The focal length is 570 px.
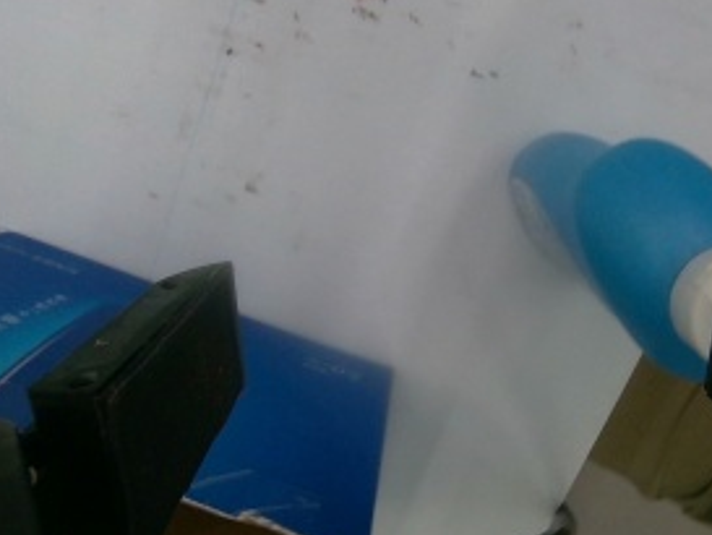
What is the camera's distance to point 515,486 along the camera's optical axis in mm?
362

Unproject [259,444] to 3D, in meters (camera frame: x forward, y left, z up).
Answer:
(0.238, 0.039, -0.072)

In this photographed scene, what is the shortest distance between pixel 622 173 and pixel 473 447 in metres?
0.25

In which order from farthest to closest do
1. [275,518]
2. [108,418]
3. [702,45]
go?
[702,45], [275,518], [108,418]

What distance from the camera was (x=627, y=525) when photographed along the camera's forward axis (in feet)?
3.72

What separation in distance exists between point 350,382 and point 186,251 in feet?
0.41

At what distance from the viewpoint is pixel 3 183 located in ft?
1.15

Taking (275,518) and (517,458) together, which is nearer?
(275,518)

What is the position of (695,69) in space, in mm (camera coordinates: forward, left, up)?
(285, -184, 108)

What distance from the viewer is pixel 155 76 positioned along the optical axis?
32.4 cm

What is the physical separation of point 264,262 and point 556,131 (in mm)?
186

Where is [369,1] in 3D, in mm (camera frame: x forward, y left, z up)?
(301, -7, 143)

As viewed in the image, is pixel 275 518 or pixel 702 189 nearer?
pixel 702 189

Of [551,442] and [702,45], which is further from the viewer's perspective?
[551,442]

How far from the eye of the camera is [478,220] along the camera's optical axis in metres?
0.33

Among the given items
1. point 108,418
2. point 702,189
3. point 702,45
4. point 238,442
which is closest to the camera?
point 108,418

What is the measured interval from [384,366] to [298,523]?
15.9 centimetres

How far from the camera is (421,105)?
31.2 centimetres

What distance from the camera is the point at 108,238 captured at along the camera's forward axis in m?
0.35

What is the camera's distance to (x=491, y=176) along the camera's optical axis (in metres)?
0.32

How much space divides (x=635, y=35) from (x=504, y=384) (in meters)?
0.21

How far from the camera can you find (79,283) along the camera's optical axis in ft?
1.07

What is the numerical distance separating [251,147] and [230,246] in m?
0.06
